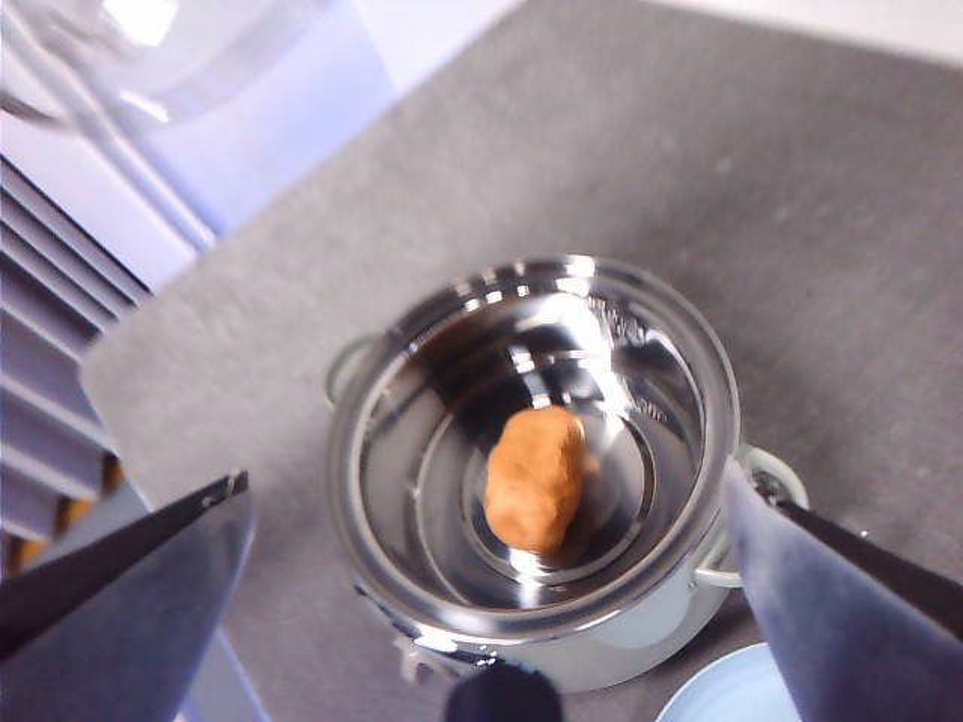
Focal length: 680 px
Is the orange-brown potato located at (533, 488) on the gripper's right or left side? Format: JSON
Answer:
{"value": "right"}
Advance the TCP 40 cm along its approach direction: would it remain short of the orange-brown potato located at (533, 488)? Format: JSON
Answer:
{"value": false}
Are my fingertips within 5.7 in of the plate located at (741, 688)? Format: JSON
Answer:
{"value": false}
